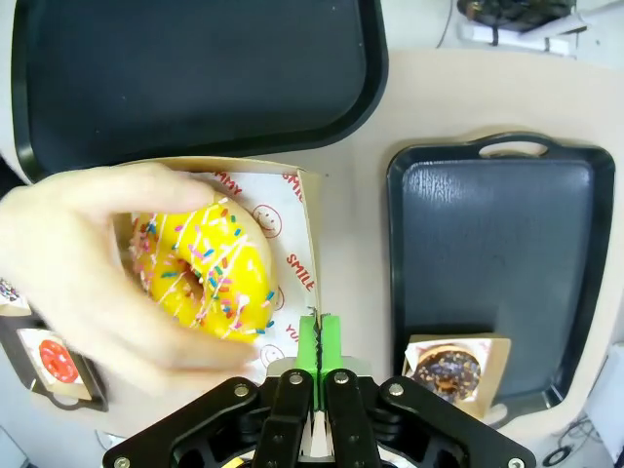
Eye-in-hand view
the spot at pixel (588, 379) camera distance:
428 millimetres
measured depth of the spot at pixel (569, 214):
347 millimetres
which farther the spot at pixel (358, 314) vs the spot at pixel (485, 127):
the spot at pixel (358, 314)
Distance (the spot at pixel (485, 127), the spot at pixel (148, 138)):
368 millimetres
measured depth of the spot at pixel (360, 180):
367 millimetres
